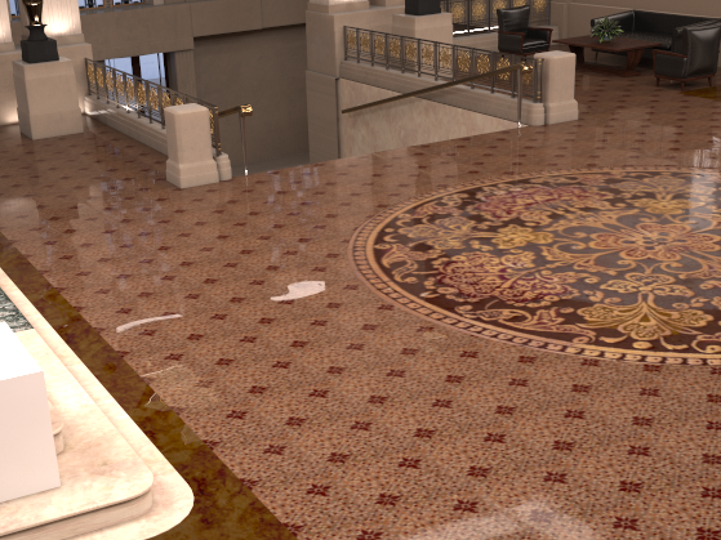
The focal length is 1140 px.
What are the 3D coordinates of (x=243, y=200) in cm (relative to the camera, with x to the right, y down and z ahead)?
(-120, -71, 1161)

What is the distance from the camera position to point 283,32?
2575 centimetres

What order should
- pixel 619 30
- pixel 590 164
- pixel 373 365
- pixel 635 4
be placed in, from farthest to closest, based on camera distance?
1. pixel 635 4
2. pixel 619 30
3. pixel 590 164
4. pixel 373 365

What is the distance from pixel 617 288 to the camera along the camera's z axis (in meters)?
8.81

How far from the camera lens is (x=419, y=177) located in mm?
12204

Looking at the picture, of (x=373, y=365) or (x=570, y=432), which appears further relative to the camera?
(x=373, y=365)

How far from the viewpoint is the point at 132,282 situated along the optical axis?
9.29 metres

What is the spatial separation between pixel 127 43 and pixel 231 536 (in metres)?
19.2

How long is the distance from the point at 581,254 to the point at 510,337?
1914mm

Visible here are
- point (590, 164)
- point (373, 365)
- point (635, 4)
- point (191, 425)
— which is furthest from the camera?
point (635, 4)

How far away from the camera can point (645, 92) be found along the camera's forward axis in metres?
16.1

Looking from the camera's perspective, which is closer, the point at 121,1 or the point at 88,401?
the point at 88,401

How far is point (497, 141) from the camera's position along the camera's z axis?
1366 cm

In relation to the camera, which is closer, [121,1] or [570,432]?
[570,432]

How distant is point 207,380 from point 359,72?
1123cm

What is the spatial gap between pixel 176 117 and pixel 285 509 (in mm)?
6976

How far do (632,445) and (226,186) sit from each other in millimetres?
6774

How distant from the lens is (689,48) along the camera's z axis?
51.8 feet

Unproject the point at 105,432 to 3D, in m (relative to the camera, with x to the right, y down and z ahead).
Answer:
(-1.46, 0.93, 6.37)

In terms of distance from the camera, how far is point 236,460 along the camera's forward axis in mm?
6320

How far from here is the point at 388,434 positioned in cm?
658

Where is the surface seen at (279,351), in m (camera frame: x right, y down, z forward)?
(-0.56, 0.56, 7.81)

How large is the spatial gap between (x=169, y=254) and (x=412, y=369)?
3328 millimetres
